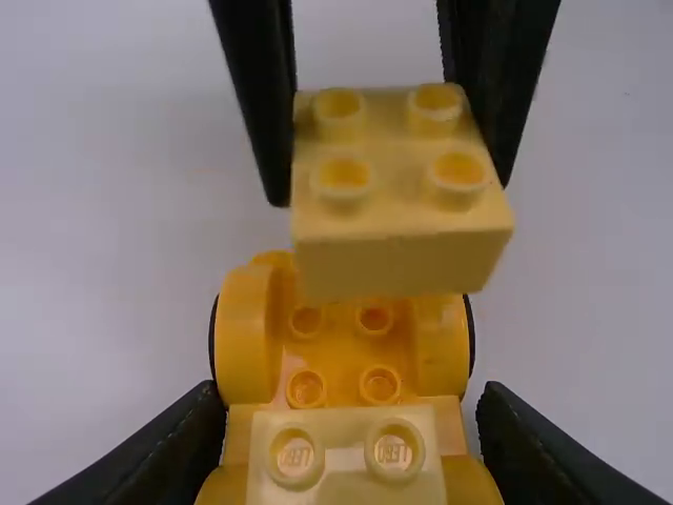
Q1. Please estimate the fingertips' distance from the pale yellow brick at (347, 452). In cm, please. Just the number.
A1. 2.4

